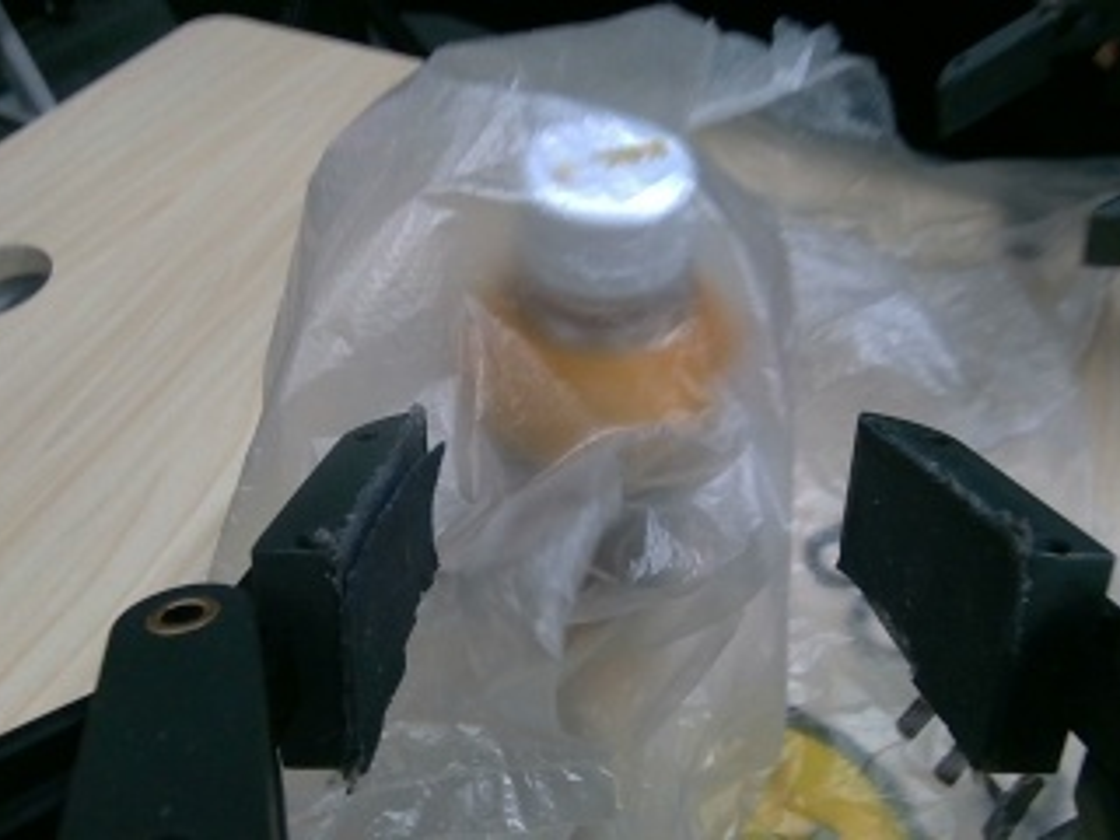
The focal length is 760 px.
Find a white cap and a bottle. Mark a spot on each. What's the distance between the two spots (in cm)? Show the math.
White cap: pixel (607, 166), depth ≈ 12.2 cm
Bottle: pixel (607, 334), depth ≈ 13.3 cm
Difference across the image ≈ 2.6 cm
Depth difference = 13.3 − 12.2 = 1.1 cm
Total distance = √(difference across the image² + depth difference²) = √(2.6² + 1.1²) = 2.8 cm
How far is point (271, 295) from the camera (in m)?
0.342
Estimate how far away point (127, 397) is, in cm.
30.5
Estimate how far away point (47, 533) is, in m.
0.268
